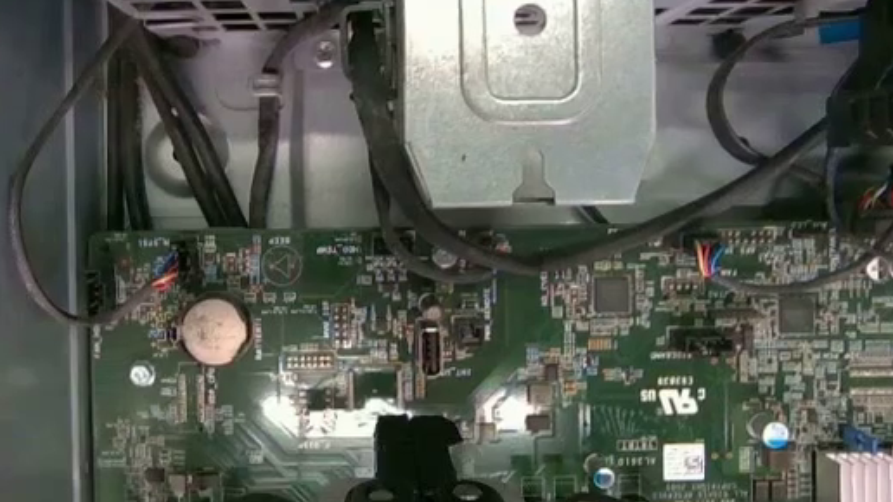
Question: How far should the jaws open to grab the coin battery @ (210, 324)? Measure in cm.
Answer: Roughly 2.2 centimetres.

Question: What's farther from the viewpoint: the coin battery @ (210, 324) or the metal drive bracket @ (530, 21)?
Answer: The coin battery.

